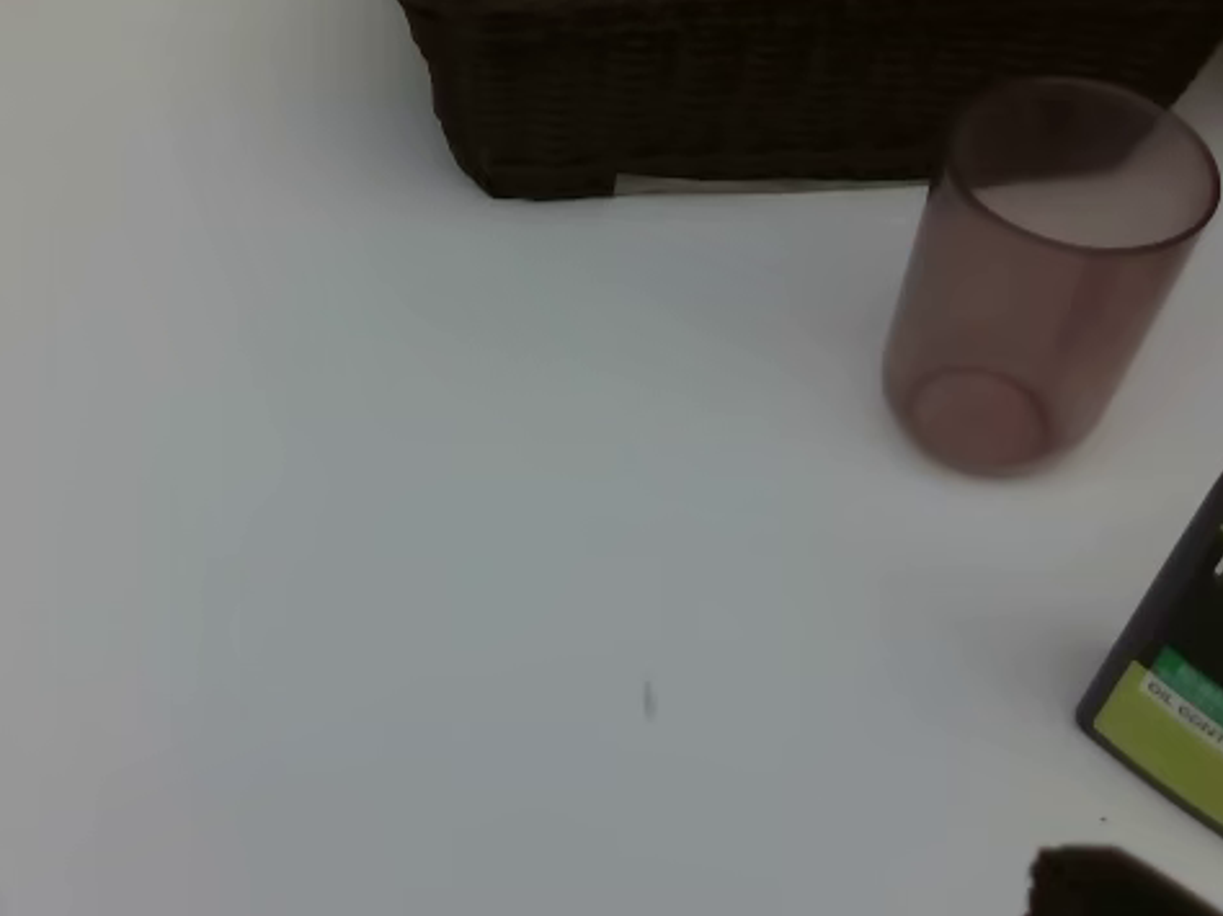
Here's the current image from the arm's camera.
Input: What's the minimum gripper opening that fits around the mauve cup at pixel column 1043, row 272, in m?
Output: Something like 0.068 m.
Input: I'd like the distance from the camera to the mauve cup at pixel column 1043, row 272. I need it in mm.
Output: Maybe 410 mm.
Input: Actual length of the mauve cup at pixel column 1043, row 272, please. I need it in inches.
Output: Probably 4.6 in.
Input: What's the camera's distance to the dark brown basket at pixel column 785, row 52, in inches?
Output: 19.8 in from the camera.
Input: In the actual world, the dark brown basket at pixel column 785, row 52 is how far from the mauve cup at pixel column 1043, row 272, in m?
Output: Roughly 0.134 m.
